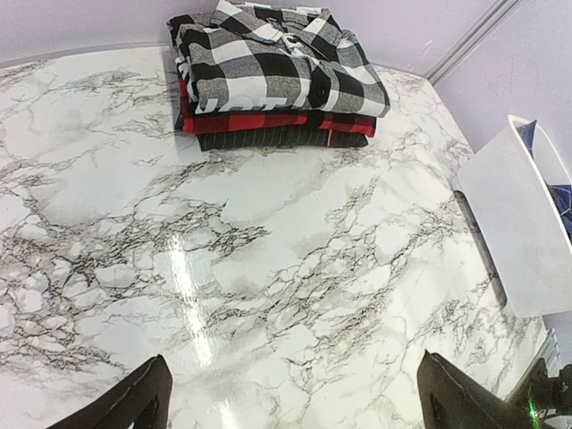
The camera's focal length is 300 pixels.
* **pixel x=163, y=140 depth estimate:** 13 inches
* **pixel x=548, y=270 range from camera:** 13 inches
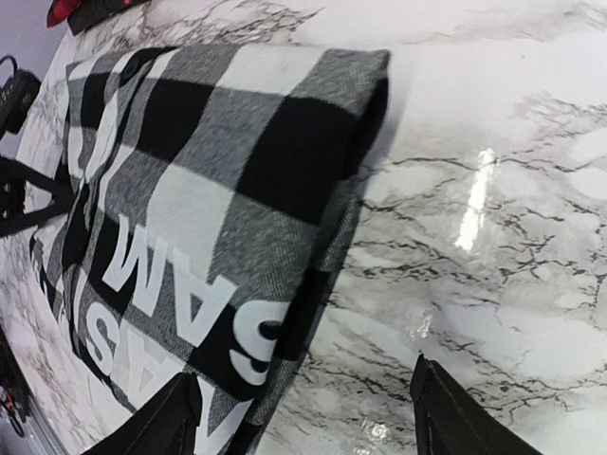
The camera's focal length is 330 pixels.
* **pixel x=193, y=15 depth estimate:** 8 inches
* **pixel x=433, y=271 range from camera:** 5 inches
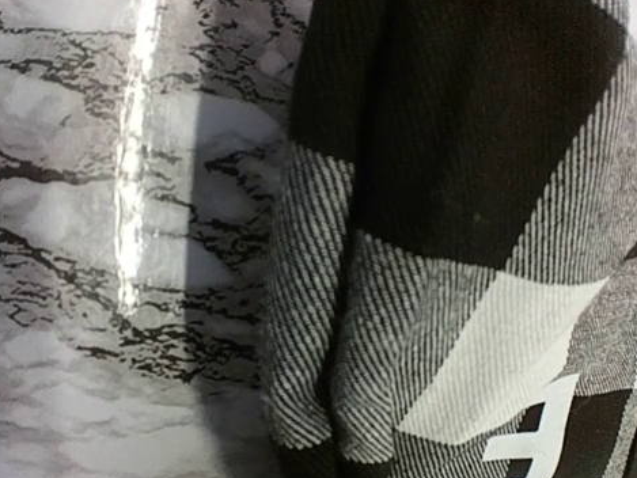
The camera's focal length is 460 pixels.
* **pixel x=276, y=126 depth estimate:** 3 inches
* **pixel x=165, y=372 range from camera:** 3 inches
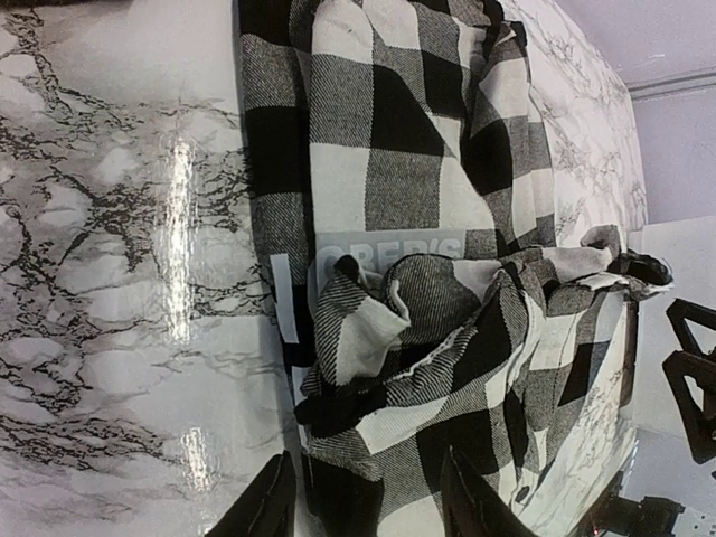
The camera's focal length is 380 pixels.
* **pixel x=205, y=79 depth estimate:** 5 inches
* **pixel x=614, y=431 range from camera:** 18 inches
